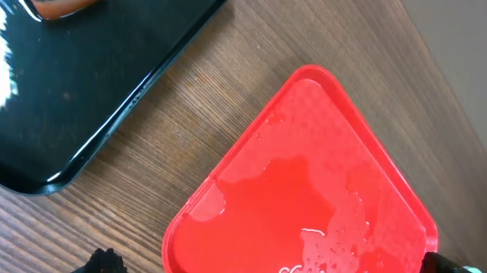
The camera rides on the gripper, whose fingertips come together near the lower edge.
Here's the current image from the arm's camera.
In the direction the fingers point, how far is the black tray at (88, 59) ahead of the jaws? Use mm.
184mm.
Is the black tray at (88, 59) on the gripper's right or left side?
Left.
